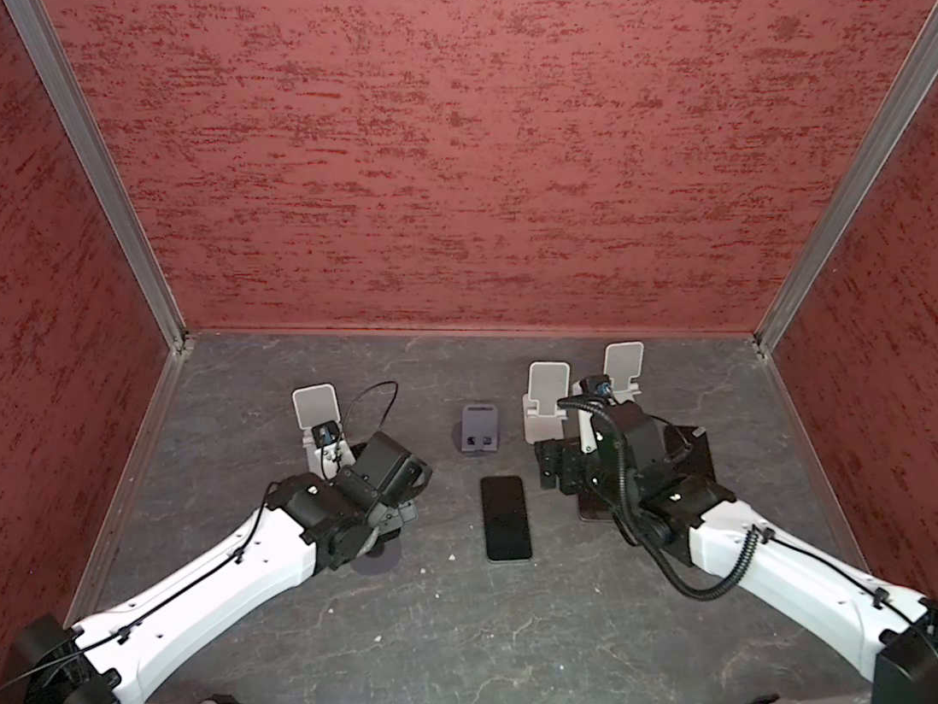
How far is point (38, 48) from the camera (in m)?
0.827
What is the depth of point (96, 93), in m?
0.901
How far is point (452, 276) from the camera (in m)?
1.153
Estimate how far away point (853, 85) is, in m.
0.892
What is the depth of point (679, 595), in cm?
56.2
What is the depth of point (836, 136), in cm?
95.2
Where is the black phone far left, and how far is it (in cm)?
(511, 539), 95.1 cm
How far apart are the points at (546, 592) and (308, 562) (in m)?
0.480
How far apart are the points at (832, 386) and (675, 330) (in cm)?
30.1
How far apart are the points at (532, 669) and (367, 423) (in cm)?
48.5
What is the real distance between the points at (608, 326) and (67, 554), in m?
1.031
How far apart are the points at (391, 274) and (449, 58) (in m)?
0.401
